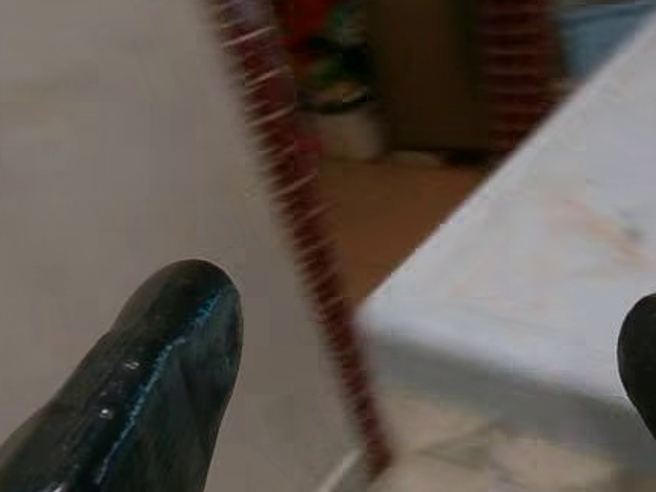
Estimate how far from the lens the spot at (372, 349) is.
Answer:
Around 34.1 centimeters.
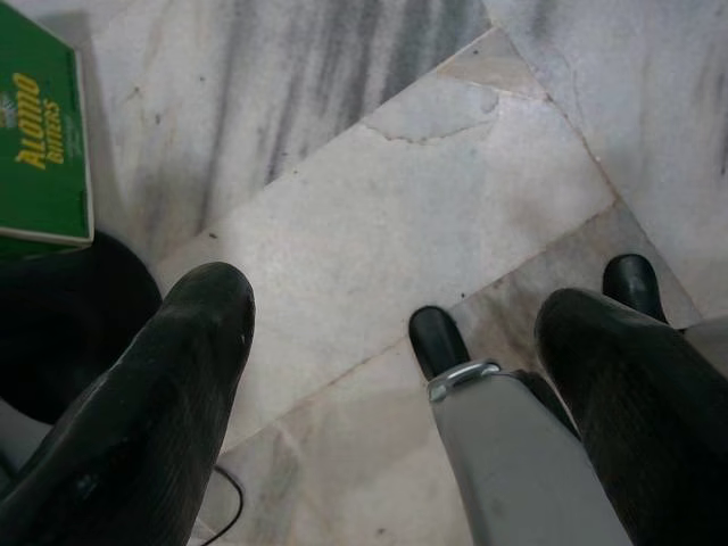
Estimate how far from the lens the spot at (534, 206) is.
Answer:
Around 63.3 centimeters.
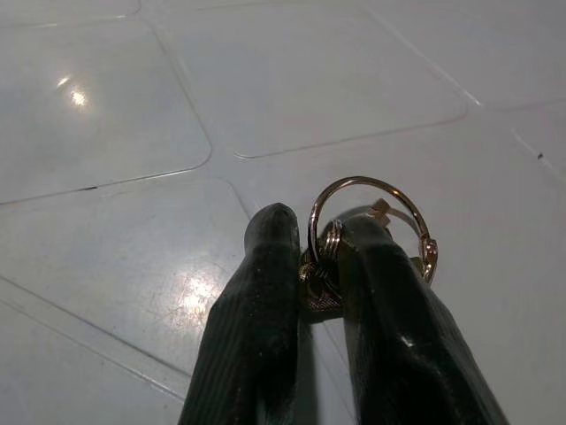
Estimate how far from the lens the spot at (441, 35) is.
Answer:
Around 20.1 centimeters.
